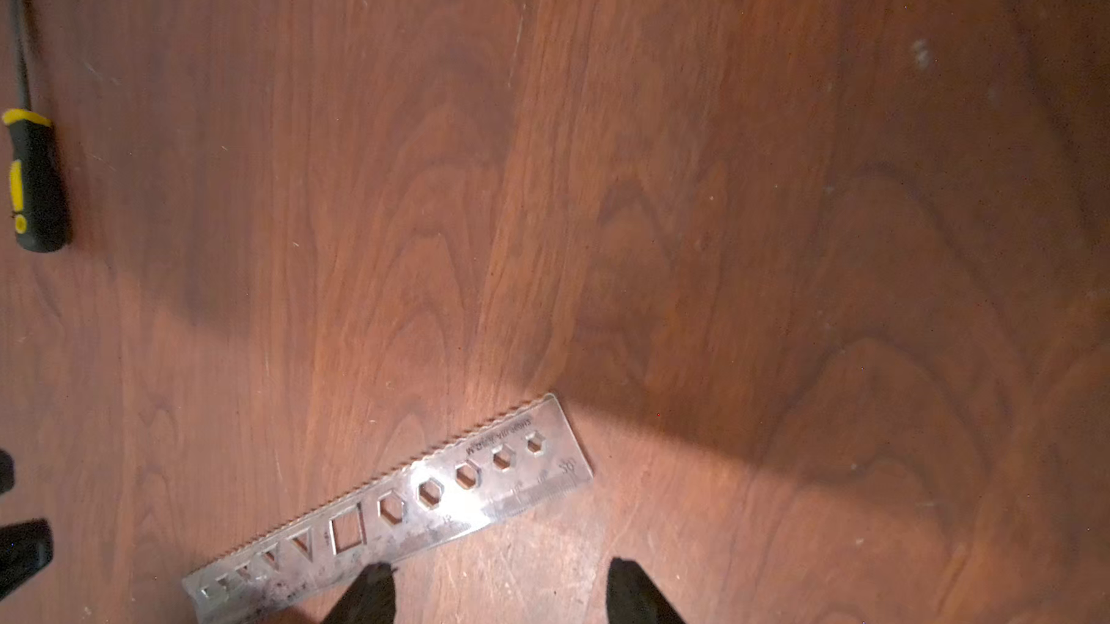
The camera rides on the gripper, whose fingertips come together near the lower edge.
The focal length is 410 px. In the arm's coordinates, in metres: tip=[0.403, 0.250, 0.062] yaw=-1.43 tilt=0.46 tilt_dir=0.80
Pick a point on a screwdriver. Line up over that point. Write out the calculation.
Screwdriver: at (36, 184)
Where the gripper would land: (551, 497)
Offset right in the picture ≈ -0.245 m
Offset up in the picture ≈ 0.113 m
Picture right, in the arm's axes = (cos(yaw), sin(yaw)) = (cos(-1.43), sin(-1.43)) = (0.140, -0.990)
Picture up, in the arm's axes = (-sin(yaw), cos(yaw)) = (0.990, 0.140)
Move = offset right × picture right + offset up × picture up = -0.245 × (0.140, -0.990) + 0.113 × (0.990, 0.140) = (0.078, 0.258) m
Goal = tip + move = (0.403, 0.250) + (0.078, 0.258) = (0.481, 0.508) m
Distance to move = √(0.078² + 0.258²) = 0.270 m
Already lined up (within 0.02 m)? 0.270 ≥ 0.02, so no
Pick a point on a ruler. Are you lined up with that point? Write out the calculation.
Ruler: at (517, 461)
Where the gripper would land: (551, 497)
Offset right in the picture ≈ -0.013 m
Offset up in the picture ≈ 0.011 m
Picture right, in the arm's axes = (cos(yaw), sin(yaw)) = (cos(-1.43), sin(-1.43)) = (0.140, -0.990)
Picture up, in the arm's axes = (-sin(yaw), cos(yaw)) = (0.990, 0.140)
Move = offset right × picture right + offset up × picture up = -0.013 × (0.140, -0.990) + 0.011 × (0.990, 0.140) = (0.009, 0.014) m
Goal = tip + move = (0.403, 0.250) + (0.009, 0.014) = (0.412, 0.264) m
Distance to move = √(0.009² + 0.014²) = 0.017 m
Lined up (within 0.02 m)? 0.017 < 0.02, so yes
